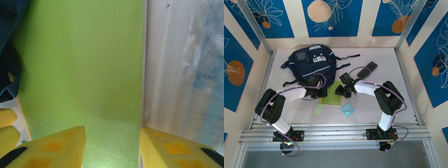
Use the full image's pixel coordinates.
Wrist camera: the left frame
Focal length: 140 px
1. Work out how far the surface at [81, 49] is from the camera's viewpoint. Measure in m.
Approx. 0.090 metres
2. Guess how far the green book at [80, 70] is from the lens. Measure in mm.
Approx. 97 millimetres
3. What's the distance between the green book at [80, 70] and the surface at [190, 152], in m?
Approx. 0.078 metres
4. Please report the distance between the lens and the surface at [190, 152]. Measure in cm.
Approx. 6.1 centimetres
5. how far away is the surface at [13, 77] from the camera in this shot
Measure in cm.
Approx. 13.9 centimetres
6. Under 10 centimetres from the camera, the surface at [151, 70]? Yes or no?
Yes
